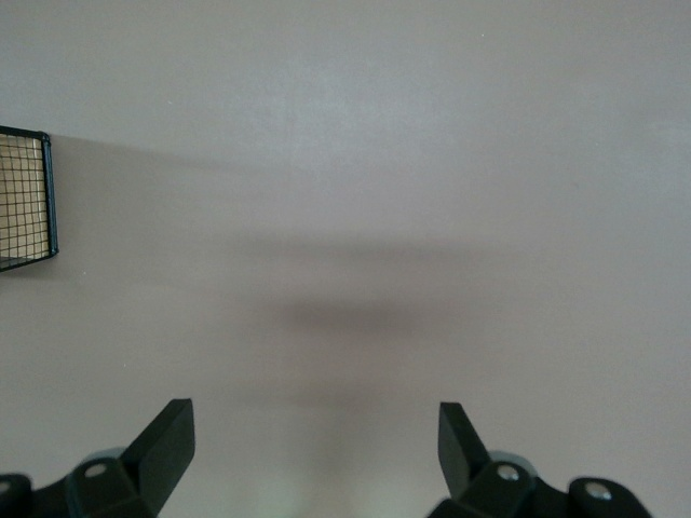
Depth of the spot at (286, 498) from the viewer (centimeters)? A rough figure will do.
Approximately 63 cm

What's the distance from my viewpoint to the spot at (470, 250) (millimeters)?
Approximately 553 mm

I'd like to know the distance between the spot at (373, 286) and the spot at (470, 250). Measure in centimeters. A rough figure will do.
Approximately 14 cm

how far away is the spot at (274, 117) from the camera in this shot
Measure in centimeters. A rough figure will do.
Approximately 52 cm

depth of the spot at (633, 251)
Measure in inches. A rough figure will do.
Approximately 22 in

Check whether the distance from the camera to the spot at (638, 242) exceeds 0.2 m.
Yep

